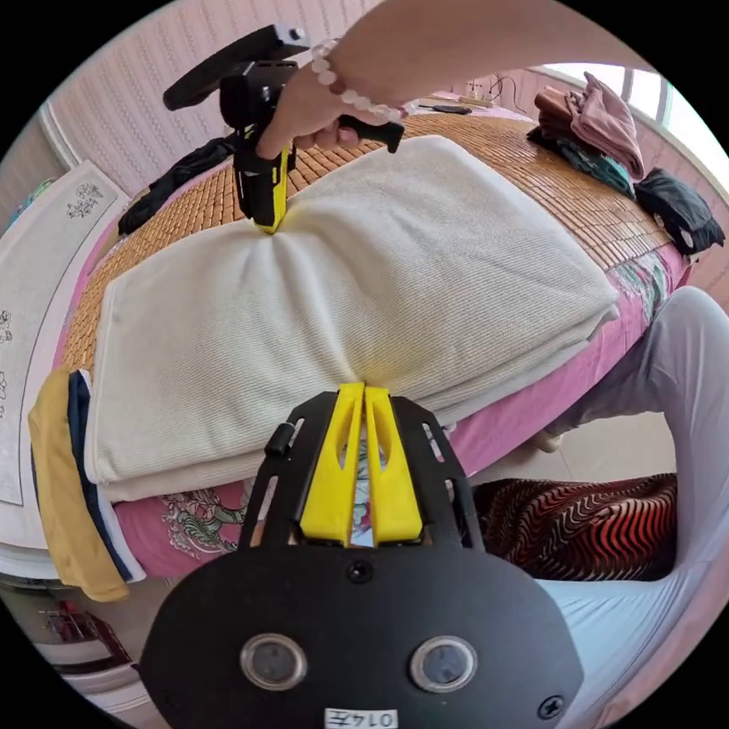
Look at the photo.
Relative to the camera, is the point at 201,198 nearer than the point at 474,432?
Nope
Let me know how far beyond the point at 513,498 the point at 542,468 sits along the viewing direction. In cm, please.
26.4 centimetres
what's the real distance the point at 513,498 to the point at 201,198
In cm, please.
118.8 centimetres
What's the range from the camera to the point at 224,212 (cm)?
44.5 centimetres
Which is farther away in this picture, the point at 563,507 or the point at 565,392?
The point at 563,507
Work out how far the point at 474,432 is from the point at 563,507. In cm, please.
28.7 centimetres
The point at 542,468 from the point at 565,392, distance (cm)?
70.4 centimetres
